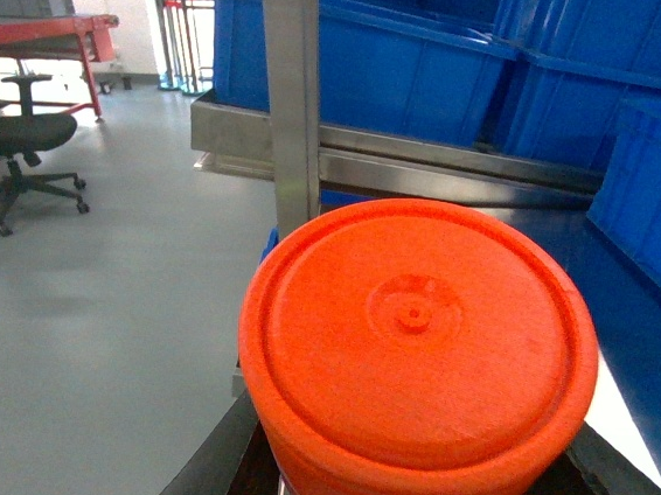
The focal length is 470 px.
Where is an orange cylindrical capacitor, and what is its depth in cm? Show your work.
Location: (417, 339)
Endpoints: (243, 373), (597, 373)
Size in the image = 597 − 243 = 354 px
Actual size ≈ 4.7 cm
Distance from the camera = focal length × actual size / size in the image = 470 × 4.7 / 354 = 6.2 cm
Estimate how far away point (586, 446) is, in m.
0.069
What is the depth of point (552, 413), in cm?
6.0
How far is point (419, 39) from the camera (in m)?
0.710
